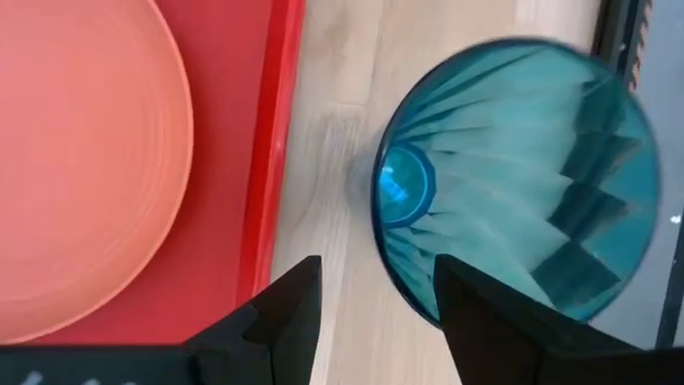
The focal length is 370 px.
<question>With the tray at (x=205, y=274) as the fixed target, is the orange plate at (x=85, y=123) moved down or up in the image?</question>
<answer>Down</answer>
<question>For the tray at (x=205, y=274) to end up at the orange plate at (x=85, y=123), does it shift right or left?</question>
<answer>Left</answer>
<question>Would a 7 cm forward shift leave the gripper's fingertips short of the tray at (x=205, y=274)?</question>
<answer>Yes</answer>
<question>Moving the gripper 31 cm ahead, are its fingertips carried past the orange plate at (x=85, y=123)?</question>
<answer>Yes</answer>
